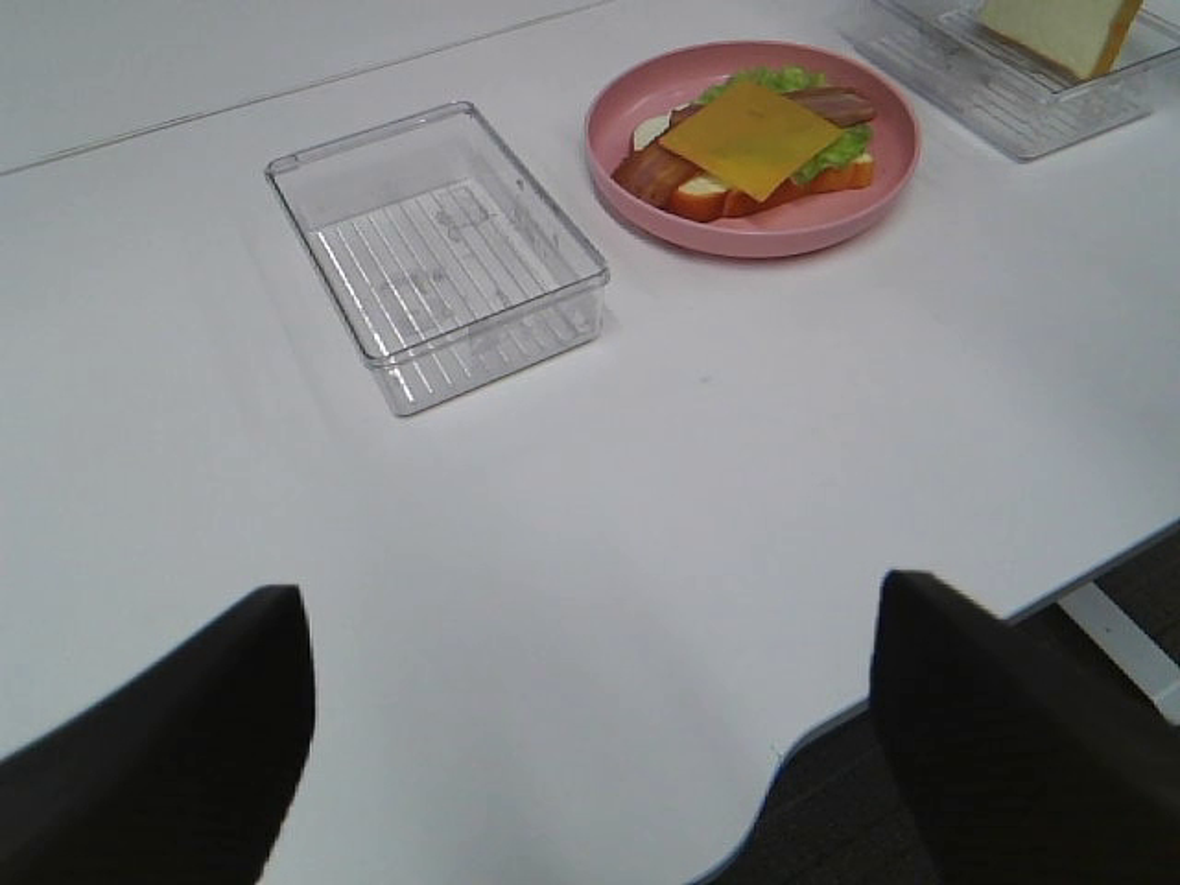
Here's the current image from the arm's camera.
Q1. In photo terms, if a rope tied to the bread slice @ (x=1079, y=35) is pulled leftwards, does the bread slice @ (x=1079, y=35) move toward the centre or away from the centre?
A1. toward the centre

Q2. If a hook dragged the bread slice @ (x=1079, y=35) horizontally until it lined up with the picture's centre, would it move right or left?
A2. left

